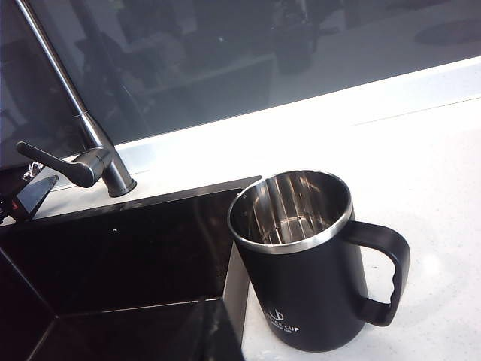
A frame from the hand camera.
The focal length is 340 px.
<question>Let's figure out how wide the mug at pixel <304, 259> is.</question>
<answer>Around 9.6 centimetres across.</answer>
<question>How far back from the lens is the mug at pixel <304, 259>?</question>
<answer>Maybe 20.0 centimetres.</answer>
